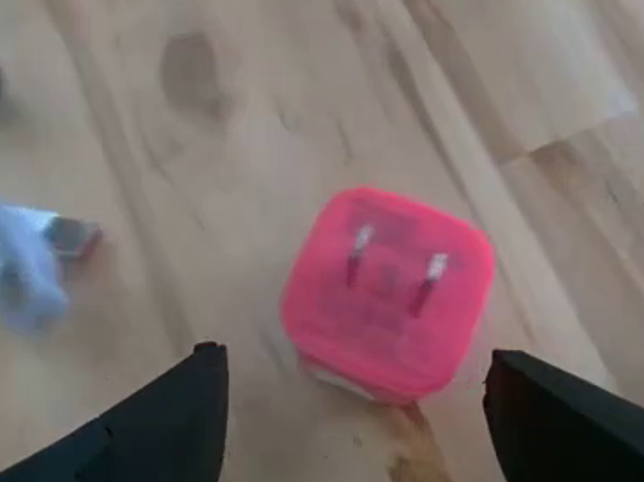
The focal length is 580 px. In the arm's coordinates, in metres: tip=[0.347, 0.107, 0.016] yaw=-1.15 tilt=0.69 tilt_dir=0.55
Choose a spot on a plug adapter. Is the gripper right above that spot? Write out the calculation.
Plug adapter: pixel (387, 294)
Going straight down, the gripper lands at: (364, 369)
Gap right in the picture: about 0.005 m
Gap up in the picture: about 0.015 m
Picture right, in the arm's axes = (cos(yaw), sin(yaw)) = (cos(-1.15), sin(-1.15)) = (0.408, -0.913)
Picture up, in the arm's axes = (-sin(yaw), cos(yaw)) = (0.913, 0.408)
Move = gap right * picture right + gap up * picture up = 0.005 * (0.408, -0.913) + 0.015 * (0.913, 0.408) = (0.016, 0.002) m
Target = tip + move = (0.347, 0.107) + (0.016, 0.002) = (0.363, 0.109) m
Length of the move = sqrt(0.016^2 + 0.002^2) = 0.016 m
Lined up (within 0.02 m)? 0.016 < 0.02, so yes
